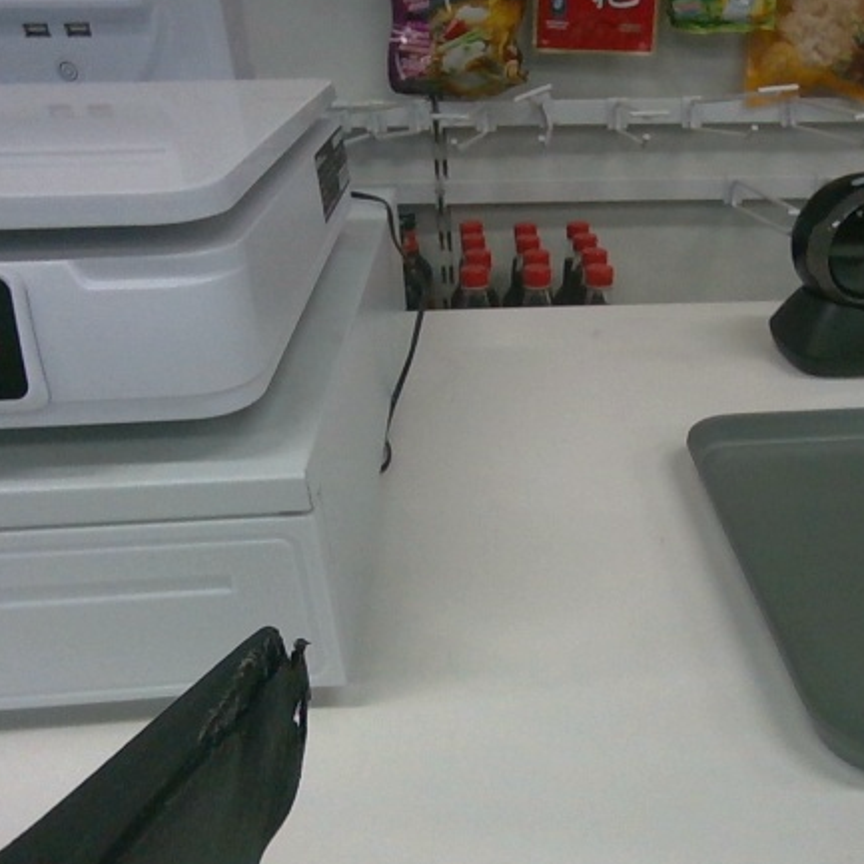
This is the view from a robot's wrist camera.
L/R offset to the white cash register at column 94, row 328 from the tips? Report lengths in centimetres. -> Left 14.2 cm
how far ahead along the gripper direction is the white cash register at column 94, row 328
Report lengths in centimetres. -> 15.2 cm
